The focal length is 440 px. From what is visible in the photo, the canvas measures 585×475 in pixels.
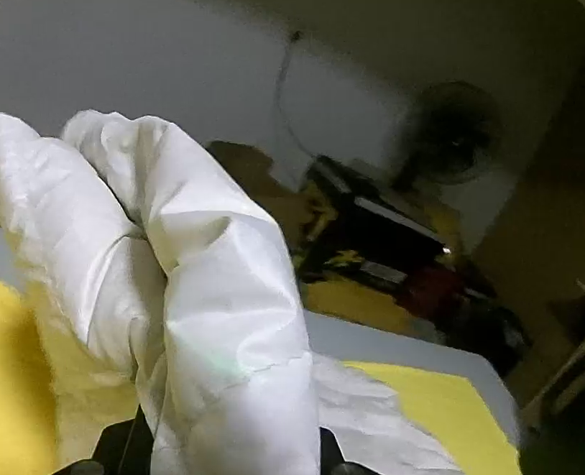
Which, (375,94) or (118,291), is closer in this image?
(118,291)

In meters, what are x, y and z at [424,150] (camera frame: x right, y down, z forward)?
(0.596, -0.391, 1.918)

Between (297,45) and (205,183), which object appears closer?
(205,183)

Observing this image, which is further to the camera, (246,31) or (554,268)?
(554,268)

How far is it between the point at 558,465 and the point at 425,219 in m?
1.417

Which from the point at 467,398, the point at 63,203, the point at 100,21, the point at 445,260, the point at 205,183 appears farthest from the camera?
the point at 445,260

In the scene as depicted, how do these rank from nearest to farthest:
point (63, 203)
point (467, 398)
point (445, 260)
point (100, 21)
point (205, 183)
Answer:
point (205, 183), point (63, 203), point (467, 398), point (100, 21), point (445, 260)

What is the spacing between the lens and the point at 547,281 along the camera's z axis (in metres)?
2.107

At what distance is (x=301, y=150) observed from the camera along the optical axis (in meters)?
2.051

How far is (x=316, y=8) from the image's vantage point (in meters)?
1.746

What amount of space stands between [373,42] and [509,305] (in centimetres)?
154.0

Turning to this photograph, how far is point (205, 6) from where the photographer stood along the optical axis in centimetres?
162.8

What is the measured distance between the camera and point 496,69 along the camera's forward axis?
209.4 centimetres

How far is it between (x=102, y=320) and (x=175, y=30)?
1819 mm

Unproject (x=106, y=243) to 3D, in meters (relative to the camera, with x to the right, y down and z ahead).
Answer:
(-0.052, 0.001, 0.117)

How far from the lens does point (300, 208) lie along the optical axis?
1685mm

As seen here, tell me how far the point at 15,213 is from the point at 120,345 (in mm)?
60

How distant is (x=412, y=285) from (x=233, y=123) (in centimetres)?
106.9

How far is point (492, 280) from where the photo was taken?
245.0 cm

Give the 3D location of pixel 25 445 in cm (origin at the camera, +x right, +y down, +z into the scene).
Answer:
(-21.2, 16.8, 28.4)

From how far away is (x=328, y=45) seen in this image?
72.42 inches

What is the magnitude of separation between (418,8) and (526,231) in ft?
4.448

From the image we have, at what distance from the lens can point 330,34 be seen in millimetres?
1815
